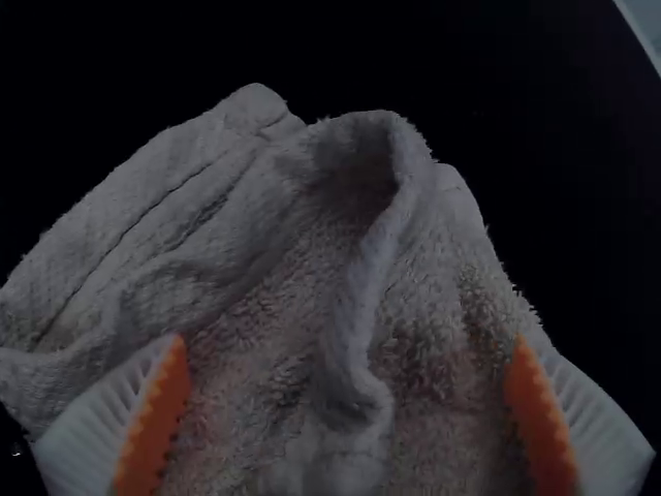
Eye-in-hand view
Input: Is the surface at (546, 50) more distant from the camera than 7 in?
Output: Yep.
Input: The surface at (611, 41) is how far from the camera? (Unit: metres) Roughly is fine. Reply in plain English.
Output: Seen from the camera, the surface at (611, 41) lies at a depth of 0.50 m.
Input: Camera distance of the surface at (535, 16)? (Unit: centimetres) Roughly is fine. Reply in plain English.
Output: Along the camera's viewing axis, the surface at (535, 16) is 37 cm out.
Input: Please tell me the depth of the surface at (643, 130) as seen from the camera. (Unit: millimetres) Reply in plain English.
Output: The camera is separated from the surface at (643, 130) by 423 mm.
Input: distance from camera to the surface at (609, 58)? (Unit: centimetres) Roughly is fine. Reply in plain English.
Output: The surface at (609, 58) lies at roughly 46 cm from the camera.
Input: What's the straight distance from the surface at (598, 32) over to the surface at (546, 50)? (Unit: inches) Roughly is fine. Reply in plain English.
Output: A string stretched from the surface at (598, 32) to the surface at (546, 50) would measure 8 in.
